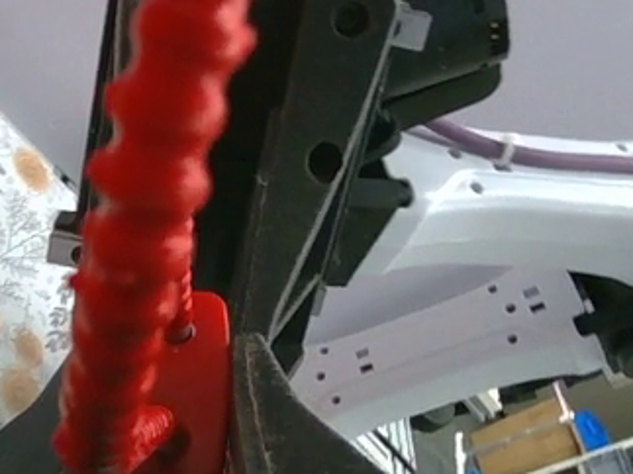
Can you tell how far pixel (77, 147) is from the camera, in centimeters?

I'd say 76.8 cm.

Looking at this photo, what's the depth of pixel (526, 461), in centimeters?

Looks like 429.1 cm.

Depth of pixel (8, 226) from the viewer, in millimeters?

Maybe 628 mm.

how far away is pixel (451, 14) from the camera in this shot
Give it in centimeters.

It's roughly 28.1 cm from the lens.

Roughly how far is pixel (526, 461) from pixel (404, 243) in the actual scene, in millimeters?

approx 4183 mm

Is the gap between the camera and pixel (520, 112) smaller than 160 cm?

yes

